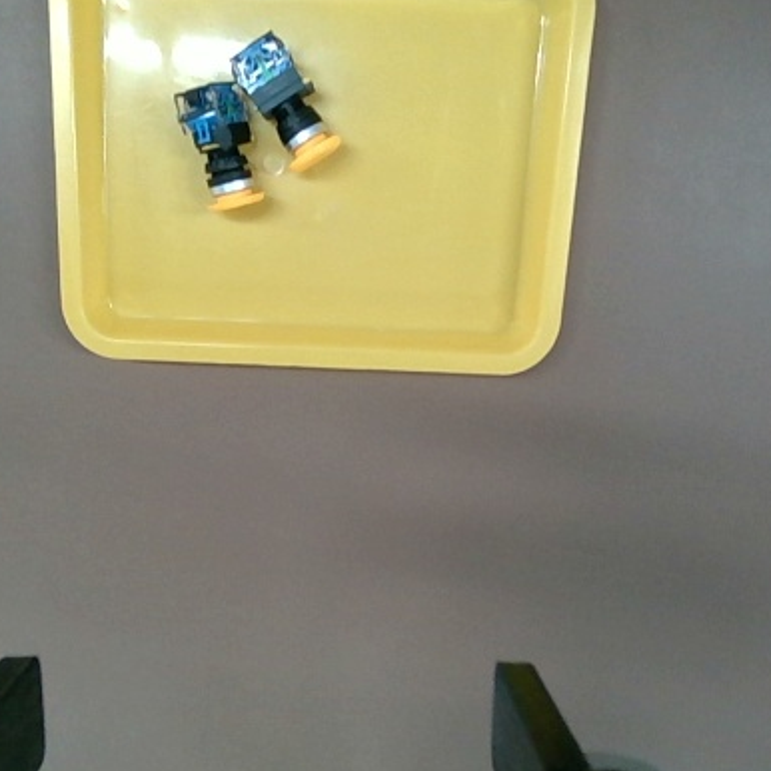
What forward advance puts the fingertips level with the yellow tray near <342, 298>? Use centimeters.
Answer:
About 38.9 centimeters.
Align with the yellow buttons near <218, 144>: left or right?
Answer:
Left.
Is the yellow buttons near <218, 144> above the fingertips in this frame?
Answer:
Yes.
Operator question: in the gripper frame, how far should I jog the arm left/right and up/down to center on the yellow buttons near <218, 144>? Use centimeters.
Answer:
Left: 5.4 centimeters and up: 18.0 centimeters.
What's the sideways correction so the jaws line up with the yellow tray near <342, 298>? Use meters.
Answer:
Right: 0.026 meters.
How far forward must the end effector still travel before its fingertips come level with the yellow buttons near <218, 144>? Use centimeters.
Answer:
About 34.3 centimeters.
